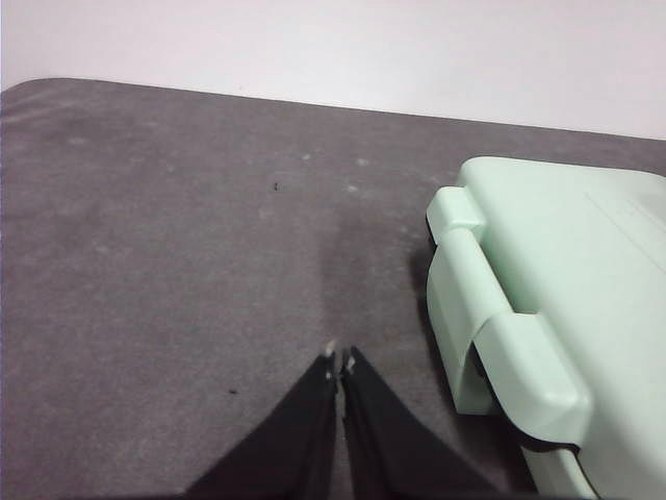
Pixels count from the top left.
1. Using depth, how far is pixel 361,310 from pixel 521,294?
12.1 centimetres
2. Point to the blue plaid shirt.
I can't see the blue plaid shirt here.
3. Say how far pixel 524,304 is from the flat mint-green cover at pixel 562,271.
2.5 centimetres
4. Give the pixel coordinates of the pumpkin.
The camera can't see the pumpkin from here.
